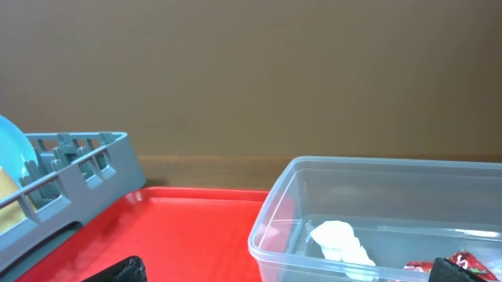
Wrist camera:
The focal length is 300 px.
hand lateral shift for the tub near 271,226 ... 1.6 cm left.
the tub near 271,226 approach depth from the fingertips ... 15.0 cm.
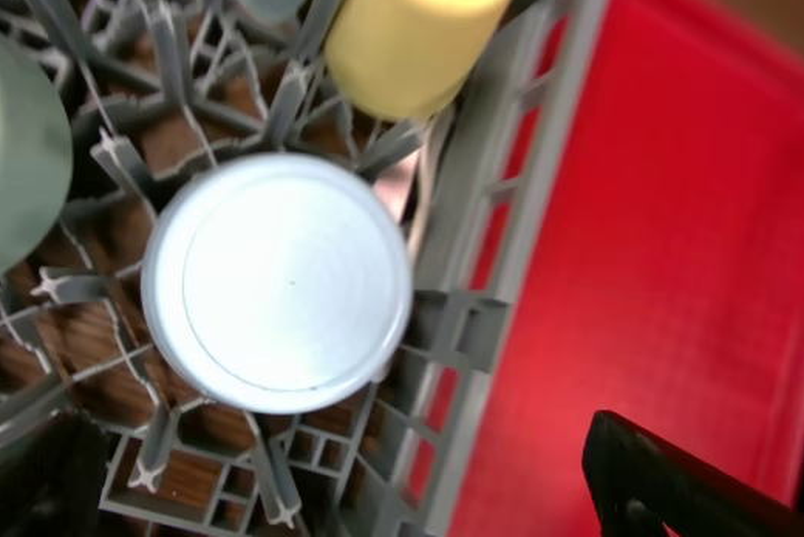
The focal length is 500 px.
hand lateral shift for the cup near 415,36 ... 2.8 cm right.
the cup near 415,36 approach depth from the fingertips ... 14.7 cm.
